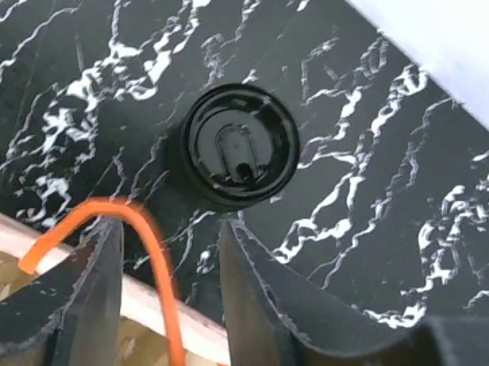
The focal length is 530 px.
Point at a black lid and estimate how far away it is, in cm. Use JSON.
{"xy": [239, 134], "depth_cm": 40.5}
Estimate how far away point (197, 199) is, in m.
0.455
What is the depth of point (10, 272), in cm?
40.1
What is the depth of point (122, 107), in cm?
45.0
